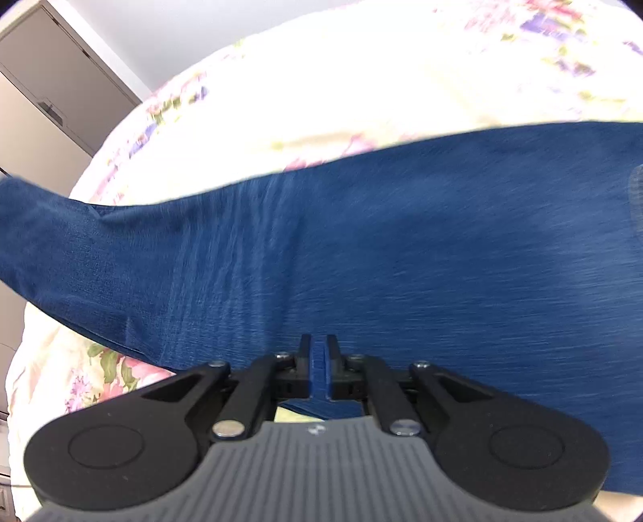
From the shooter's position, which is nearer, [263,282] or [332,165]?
[263,282]

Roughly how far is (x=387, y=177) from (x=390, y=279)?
90 millimetres

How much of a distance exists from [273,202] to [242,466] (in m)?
0.245

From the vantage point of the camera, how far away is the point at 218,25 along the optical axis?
4.996 feet

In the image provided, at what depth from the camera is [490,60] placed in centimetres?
24.5

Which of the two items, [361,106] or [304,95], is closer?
[361,106]

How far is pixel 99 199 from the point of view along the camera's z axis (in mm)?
528

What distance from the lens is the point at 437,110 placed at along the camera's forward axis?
0.804 ft

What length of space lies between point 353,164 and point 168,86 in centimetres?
89.6

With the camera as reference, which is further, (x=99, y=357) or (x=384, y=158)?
(x=99, y=357)

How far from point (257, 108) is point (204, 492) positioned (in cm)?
44.0

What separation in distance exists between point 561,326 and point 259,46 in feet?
2.489

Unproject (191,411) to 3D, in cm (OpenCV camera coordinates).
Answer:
(-3.0, 3.4, 6.2)

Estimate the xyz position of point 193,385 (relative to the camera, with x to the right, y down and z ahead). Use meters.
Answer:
(-0.037, 0.034, 0.079)

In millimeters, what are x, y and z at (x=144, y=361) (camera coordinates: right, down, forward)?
(-177, 94, 262)

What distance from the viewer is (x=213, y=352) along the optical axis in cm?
22.6

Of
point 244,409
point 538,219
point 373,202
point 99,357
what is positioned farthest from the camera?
point 99,357

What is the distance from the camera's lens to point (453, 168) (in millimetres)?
210

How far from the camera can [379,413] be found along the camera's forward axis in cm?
6.2

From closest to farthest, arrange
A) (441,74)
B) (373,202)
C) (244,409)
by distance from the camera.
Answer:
(244,409)
(373,202)
(441,74)

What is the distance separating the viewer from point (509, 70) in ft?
0.743

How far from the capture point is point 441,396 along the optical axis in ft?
0.222

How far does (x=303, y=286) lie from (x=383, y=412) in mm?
158
